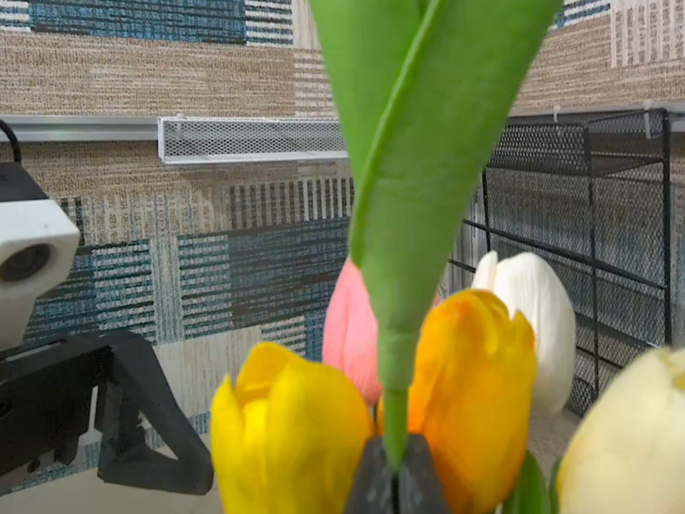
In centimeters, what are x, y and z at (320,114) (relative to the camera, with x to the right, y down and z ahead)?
(-3.2, -21.5, 75.7)

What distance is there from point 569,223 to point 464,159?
2.148ft

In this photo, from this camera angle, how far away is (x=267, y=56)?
0.71m

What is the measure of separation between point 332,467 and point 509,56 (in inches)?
3.10

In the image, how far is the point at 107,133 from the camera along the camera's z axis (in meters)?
0.63

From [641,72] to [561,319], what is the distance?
52.2cm

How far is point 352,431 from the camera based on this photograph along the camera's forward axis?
10.4 centimetres

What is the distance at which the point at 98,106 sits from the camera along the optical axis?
64.3 centimetres

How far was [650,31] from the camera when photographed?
49.4 centimetres

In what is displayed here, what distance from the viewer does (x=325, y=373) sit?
4.19 inches

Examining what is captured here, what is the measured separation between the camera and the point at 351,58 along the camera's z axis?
73mm

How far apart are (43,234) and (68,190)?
521 mm

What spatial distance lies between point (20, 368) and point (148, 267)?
0.49m

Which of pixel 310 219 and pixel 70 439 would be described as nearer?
pixel 70 439

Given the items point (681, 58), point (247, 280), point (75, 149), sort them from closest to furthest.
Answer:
point (681, 58)
point (75, 149)
point (247, 280)

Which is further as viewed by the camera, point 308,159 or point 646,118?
point 308,159

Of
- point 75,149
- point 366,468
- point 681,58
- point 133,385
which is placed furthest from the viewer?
point 75,149

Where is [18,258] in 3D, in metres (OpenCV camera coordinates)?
(-0.120, -0.001, 0.197)

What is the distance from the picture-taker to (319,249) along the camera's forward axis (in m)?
0.80

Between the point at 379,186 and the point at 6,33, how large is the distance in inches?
27.37

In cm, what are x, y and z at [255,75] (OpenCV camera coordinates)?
(-12.7, -25.4, 70.6)

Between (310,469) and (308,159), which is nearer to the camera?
(310,469)

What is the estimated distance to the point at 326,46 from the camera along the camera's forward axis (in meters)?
0.08
